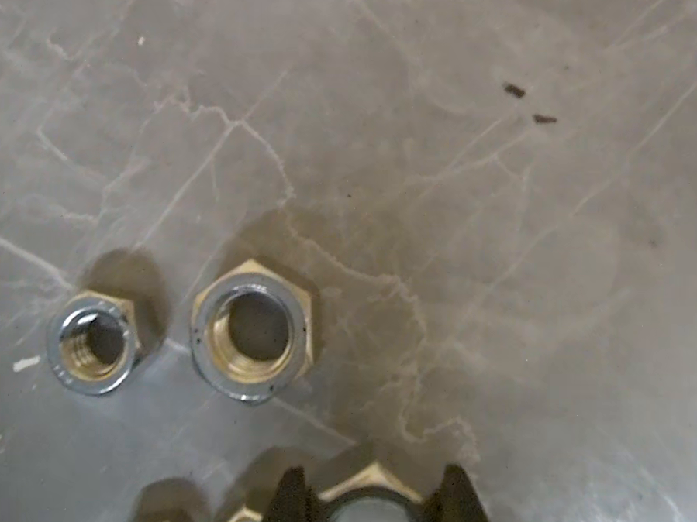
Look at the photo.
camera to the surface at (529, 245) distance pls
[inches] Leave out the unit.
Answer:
4.4
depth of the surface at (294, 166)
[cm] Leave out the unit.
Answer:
11.4
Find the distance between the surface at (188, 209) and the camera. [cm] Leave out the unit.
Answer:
11.7
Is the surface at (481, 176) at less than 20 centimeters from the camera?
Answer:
Yes.
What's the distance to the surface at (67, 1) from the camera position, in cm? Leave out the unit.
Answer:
11.5
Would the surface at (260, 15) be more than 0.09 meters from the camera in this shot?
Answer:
Yes.
